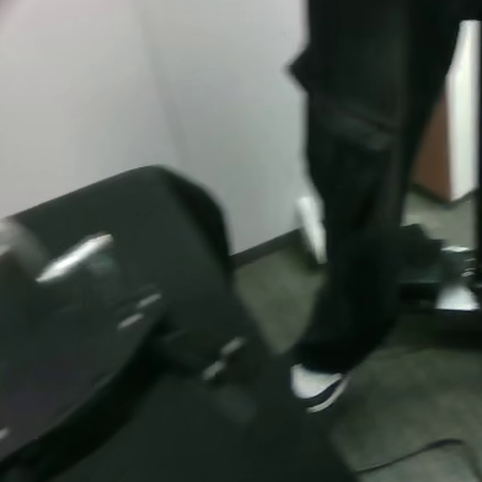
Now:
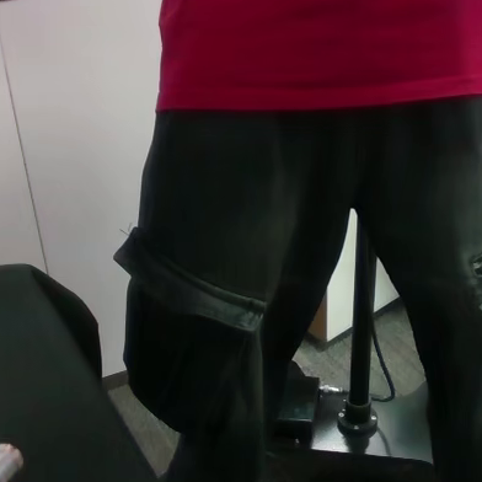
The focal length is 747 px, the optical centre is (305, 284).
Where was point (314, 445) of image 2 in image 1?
[440, 305]
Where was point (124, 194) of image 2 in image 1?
[240, 78]
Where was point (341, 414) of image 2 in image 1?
[465, 274]
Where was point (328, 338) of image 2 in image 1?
[455, 197]
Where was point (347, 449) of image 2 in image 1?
[472, 306]
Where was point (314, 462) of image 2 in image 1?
[441, 321]
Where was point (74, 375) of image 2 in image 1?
[201, 269]
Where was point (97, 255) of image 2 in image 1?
[222, 139]
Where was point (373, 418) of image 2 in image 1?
out of view
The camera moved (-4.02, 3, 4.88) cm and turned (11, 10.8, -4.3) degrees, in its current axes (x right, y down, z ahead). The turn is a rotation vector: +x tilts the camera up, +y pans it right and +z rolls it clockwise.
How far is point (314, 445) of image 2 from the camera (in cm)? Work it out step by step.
Same point in image 1: (440, 305)
Lens distortion: small
Without the rotation = (440, 305) rotated by (-11, -10.8, 4.3) degrees = (292, 455)
Disparity in x = 292 - 314 = -22 px
Pixels from centre = 292 - 305 = -13 px
Depth = (focal length * move right - pixels from centre * move ahead) / disparity = (747 * (-4.02) - (-13) * 4.88) / (-22) = (-3002.94 - (-63.44)) / (-22) = -2939.5 / (-22) = 133.6 cm
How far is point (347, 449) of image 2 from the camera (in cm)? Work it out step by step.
Same point in image 1: (472, 306)
Lens distortion: small
Without the rotation = (472, 306) rotated by (-11, -10.8, 4.3) degrees = (323, 458)
Disparity in x = 323 - 347 = -24 px
Pixels from centre = 323 - 305 = 18 px
Depth = (focal length * move right - pixels from centre * move ahead) / disparity = (747 * (-4.02) - 18 * 4.88) / (-24) = (-3002.94 - 87.84) / (-24) = -3090.78 / (-24) = 128.8 cm
